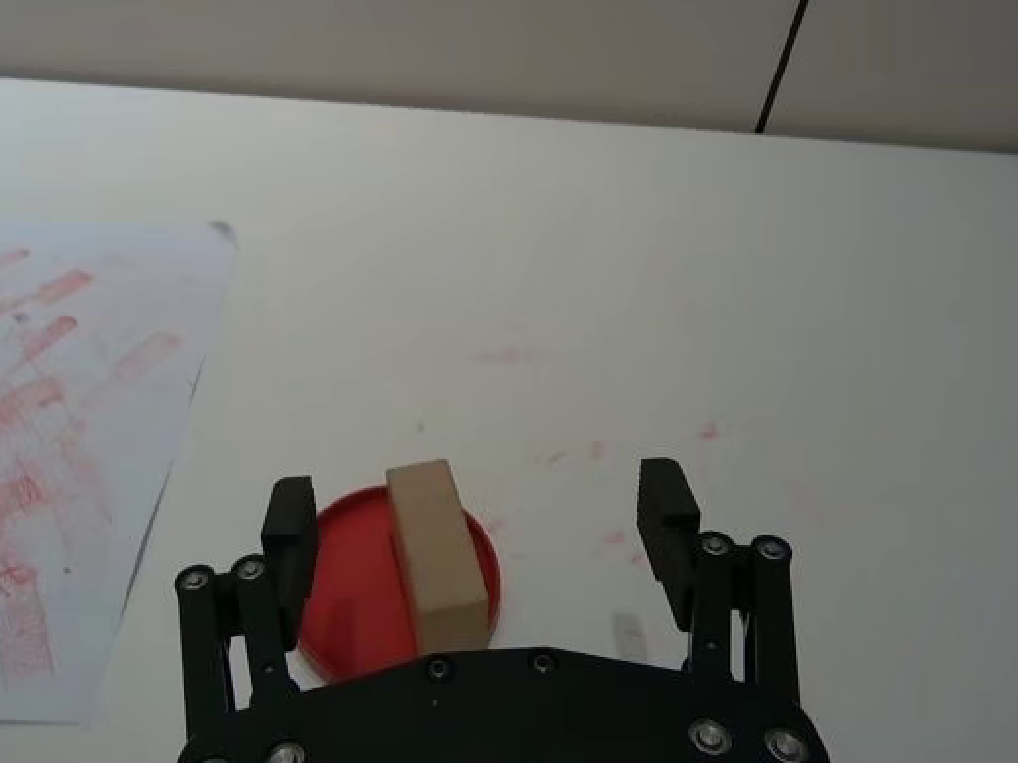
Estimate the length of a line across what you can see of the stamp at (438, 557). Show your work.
Real span ≈ 2.0 cm
Edge pixels: (402, 565), (475, 550)
Span in the image = sqrt((475 - 402)^2 + (565 - 550)^2) = 75 px
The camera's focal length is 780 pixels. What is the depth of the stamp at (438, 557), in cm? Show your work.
Depth = focal length * real span / span in the image = 780 * 2.0 / 75 = 20.8 cm
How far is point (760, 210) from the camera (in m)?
0.38
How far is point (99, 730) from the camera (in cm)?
20.3
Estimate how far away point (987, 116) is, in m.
0.40
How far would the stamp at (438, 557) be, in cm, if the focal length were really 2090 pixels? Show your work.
Depth = focal length * real span / span in the image = 2090 * 2.0 / 75 = 55.7 cm
